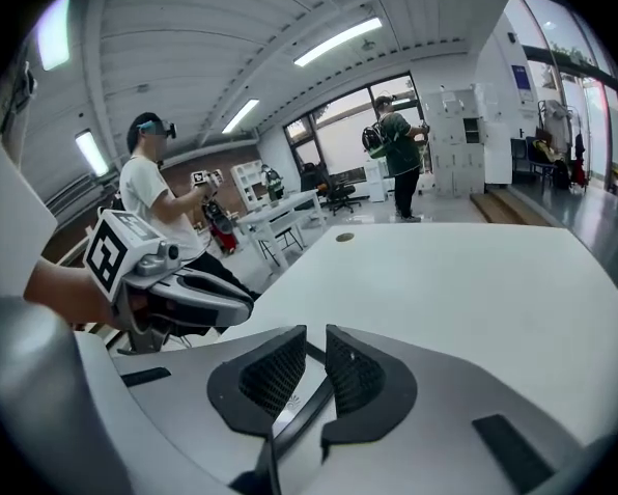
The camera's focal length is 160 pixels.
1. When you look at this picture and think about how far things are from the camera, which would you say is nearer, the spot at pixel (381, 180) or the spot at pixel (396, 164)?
spot at pixel (396, 164)
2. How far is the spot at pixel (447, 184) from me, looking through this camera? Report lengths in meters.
2.19
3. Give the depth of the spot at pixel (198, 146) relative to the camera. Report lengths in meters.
3.27
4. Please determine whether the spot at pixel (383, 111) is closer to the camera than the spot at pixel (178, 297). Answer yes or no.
no
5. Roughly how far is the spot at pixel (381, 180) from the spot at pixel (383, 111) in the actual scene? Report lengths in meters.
1.61
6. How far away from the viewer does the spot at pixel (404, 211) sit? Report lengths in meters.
1.99
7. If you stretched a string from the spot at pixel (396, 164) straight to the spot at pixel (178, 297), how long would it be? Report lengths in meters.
2.19
